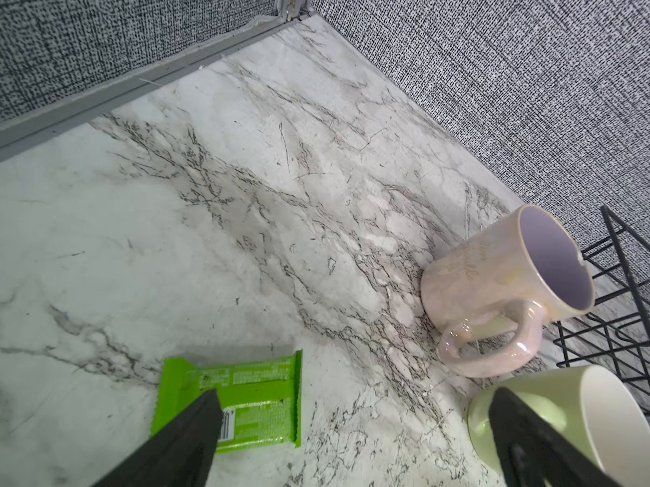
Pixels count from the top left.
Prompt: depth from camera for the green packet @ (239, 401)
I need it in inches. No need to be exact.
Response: 7 in

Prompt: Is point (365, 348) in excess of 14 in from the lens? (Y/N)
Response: N

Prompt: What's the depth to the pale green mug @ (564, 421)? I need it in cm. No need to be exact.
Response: 15 cm

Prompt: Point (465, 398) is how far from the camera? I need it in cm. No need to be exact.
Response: 24 cm

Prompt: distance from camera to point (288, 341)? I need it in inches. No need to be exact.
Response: 8 in

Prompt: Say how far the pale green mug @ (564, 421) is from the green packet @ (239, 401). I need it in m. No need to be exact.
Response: 0.20 m

